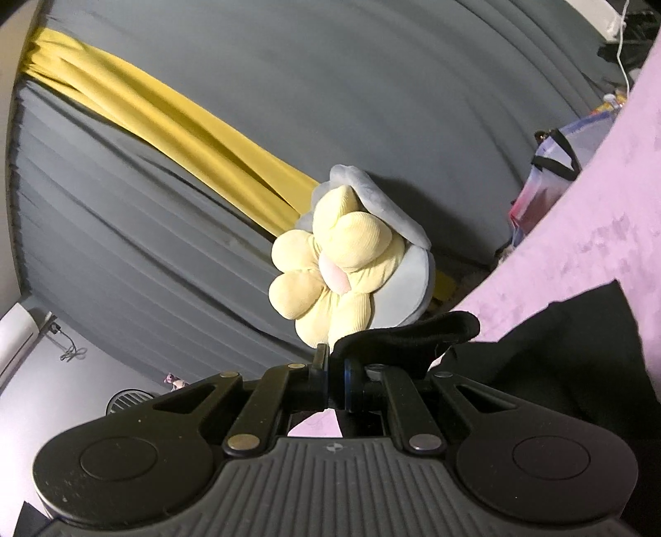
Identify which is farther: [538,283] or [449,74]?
[449,74]

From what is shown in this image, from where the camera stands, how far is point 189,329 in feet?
4.76

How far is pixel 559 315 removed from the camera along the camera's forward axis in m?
0.22

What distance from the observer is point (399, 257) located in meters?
0.78

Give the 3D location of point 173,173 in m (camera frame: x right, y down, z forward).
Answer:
(-0.610, -0.411, 1.007)

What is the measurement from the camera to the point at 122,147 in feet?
3.04

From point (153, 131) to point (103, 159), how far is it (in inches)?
10.88

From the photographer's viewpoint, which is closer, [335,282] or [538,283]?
[538,283]

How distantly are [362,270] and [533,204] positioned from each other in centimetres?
46.4

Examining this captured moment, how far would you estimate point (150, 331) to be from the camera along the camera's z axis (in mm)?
1509

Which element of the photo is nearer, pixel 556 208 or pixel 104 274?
pixel 556 208

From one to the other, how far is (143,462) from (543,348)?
28.7 cm

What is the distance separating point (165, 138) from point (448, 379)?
1223mm

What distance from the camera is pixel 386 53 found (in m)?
0.74

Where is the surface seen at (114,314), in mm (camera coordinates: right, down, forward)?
(-1287, 188, 1469)

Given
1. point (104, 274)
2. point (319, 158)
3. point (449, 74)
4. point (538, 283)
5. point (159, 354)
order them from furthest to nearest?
point (159, 354) > point (104, 274) > point (319, 158) > point (449, 74) > point (538, 283)

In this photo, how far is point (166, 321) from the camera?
144.0 centimetres

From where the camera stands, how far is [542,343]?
0.23m

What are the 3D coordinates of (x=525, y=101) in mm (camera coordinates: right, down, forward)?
(624, -589, 735)

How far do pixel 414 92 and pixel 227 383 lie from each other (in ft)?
3.20

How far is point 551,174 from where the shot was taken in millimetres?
534

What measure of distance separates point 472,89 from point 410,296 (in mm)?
684

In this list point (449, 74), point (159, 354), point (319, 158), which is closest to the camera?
point (449, 74)
